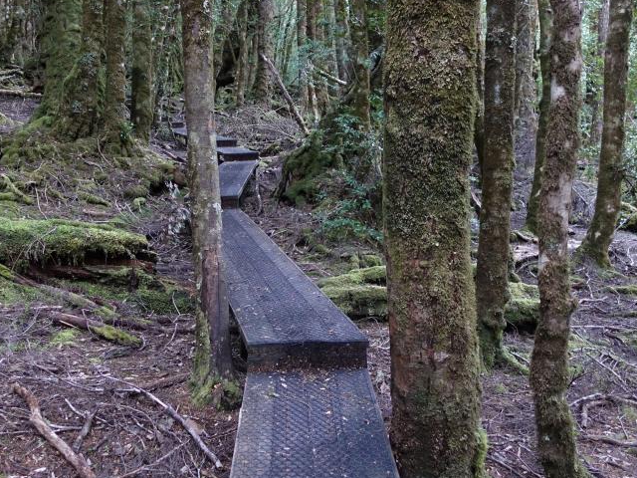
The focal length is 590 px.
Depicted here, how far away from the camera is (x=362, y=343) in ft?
13.3

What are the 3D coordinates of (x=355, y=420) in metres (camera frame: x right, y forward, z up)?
(0.20, 3.40, -1.01)

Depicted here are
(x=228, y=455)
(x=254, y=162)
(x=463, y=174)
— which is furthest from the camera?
(x=254, y=162)

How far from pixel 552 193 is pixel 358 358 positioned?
5.47ft

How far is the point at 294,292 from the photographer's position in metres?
5.22

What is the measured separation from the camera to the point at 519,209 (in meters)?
11.2

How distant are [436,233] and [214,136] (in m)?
2.15

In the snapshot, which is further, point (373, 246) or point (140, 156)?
point (140, 156)

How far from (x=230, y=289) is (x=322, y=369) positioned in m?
1.56

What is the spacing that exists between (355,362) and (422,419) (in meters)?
1.24

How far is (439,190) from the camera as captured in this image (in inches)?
108

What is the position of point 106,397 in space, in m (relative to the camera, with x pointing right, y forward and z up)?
(-1.42, 3.92, -1.06)

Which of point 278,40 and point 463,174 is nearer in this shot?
point 463,174

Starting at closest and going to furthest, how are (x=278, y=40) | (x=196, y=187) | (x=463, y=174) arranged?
(x=463, y=174) → (x=196, y=187) → (x=278, y=40)

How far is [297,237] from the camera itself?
8836 millimetres

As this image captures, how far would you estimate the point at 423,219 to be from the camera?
2762 mm

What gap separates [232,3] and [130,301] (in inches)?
666

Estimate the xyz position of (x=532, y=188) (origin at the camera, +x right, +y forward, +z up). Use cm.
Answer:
(298, 861, 72)

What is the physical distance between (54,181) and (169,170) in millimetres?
2210

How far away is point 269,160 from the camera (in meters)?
13.9

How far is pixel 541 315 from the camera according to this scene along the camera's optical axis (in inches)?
126

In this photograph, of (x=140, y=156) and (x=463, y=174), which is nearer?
(x=463, y=174)

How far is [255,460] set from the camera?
3.03m
